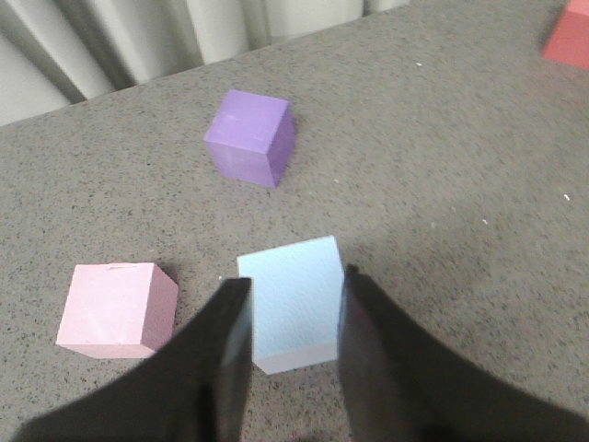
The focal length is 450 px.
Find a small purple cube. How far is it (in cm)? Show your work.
Pixel: (250, 137)
Edge pixels: (240, 178), (260, 95)
Span in pixels = √((260 - 240)² + (178 - 95)²) = 85 px
Actual span ≈ 7.9 cm
Depth = focal length · actual span / span in pixels = 450 · 7.9 / 85 = 41.8 cm
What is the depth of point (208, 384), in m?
0.075
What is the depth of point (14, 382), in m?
0.367
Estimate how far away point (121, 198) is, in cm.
44.1
